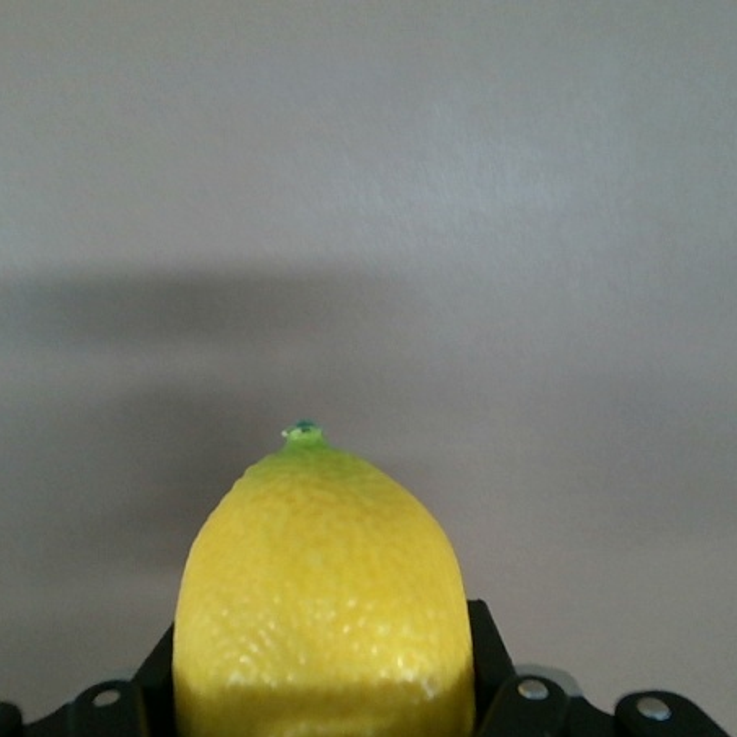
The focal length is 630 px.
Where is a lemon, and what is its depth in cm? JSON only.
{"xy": [322, 648], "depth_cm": 10.9}
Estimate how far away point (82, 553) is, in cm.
29.8
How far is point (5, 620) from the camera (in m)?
0.304
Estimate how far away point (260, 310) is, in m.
0.275
